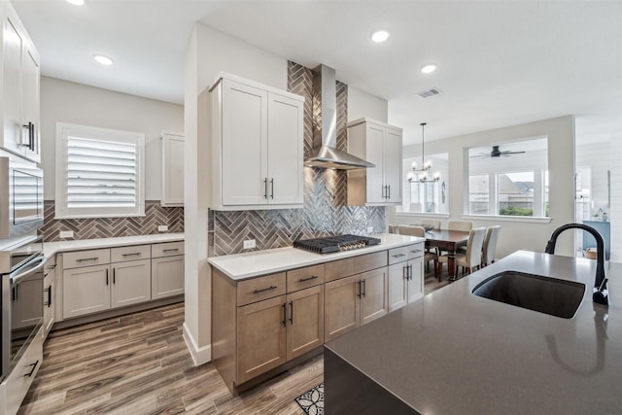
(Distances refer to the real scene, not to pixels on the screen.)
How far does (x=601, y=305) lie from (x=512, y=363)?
800 millimetres

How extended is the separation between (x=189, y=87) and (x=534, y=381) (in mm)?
3049

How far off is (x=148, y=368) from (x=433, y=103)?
5.04 meters

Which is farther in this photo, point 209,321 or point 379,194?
point 379,194

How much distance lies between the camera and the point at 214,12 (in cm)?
217

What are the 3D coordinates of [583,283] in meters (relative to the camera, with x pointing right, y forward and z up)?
(1.53, 1.46, -0.43)

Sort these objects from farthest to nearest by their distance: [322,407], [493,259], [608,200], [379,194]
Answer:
1. [608,200]
2. [493,259]
3. [379,194]
4. [322,407]

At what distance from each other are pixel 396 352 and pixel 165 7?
2836mm

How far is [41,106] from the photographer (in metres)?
3.11

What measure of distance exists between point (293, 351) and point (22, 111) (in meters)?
2.63

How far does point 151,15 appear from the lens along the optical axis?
219 centimetres

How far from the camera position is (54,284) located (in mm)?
2746

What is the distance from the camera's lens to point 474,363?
0.77 metres

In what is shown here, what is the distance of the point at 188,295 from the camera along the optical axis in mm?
2561

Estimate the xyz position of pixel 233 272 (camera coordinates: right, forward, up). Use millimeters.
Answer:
(-554, 1868, -467)

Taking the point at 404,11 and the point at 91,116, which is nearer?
the point at 404,11

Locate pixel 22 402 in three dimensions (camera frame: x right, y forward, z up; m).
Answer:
(-2.01, 1.81, -1.36)

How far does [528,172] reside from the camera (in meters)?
6.98

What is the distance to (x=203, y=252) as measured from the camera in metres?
2.31

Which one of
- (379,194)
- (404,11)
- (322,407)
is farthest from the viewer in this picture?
(379,194)

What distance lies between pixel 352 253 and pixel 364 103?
7.72 feet

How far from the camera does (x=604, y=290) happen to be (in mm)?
1277

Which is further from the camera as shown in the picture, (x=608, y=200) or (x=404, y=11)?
(x=608, y=200)
